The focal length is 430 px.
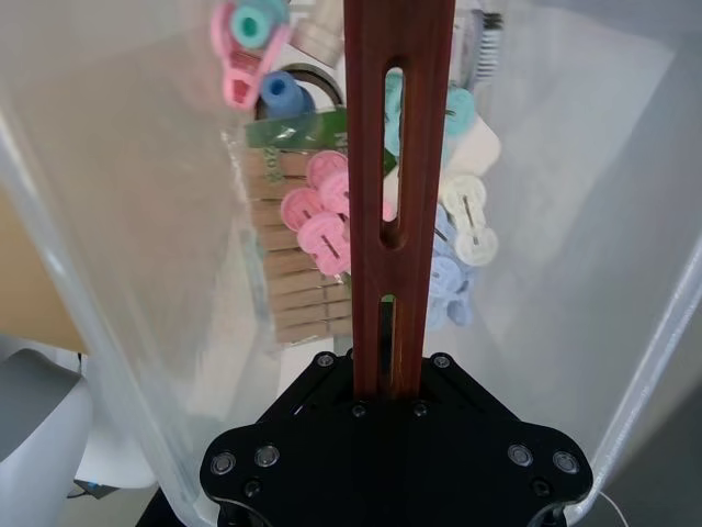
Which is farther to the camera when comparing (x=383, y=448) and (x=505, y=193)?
(x=505, y=193)

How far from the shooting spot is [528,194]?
386 mm

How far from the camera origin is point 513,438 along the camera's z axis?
11.3 cm

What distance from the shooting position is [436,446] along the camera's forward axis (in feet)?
0.364

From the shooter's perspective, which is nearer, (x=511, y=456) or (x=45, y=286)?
(x=511, y=456)

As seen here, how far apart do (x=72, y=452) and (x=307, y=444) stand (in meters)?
0.594

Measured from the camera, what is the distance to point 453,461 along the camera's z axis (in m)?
0.107

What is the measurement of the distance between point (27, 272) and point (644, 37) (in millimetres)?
602

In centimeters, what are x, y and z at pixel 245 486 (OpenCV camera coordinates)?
(-2.5, 5.3, 10.3)

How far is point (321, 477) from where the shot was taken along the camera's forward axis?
4.07 inches

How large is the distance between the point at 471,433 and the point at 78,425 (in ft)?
1.928

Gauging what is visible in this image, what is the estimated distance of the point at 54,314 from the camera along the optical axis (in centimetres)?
46.1

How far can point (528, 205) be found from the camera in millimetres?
390

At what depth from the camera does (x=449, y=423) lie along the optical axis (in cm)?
11.8

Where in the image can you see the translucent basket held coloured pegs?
(312, 214)

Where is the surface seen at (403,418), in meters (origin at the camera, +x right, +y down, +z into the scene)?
(0.015, 0.043, 0.120)
